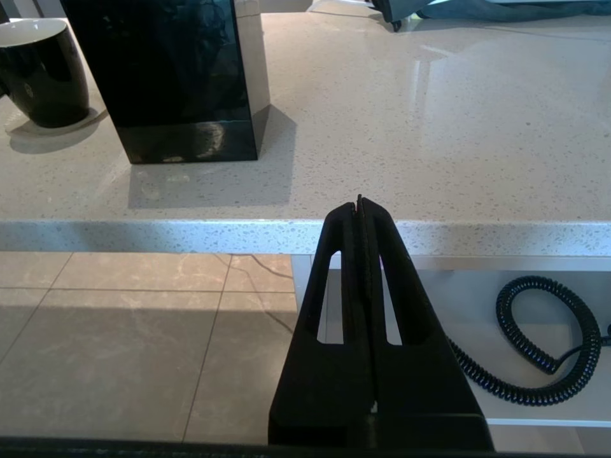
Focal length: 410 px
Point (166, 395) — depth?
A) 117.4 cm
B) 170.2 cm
A) 117.4 cm
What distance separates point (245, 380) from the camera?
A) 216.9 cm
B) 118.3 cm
B) 118.3 cm
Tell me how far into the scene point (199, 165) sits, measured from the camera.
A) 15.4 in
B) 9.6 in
A) 15.4 in
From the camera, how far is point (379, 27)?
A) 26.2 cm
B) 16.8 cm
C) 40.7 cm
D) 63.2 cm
D) 63.2 cm
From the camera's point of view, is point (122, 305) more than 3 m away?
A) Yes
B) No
B) No
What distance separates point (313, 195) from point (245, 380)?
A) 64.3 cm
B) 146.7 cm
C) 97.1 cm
C) 97.1 cm
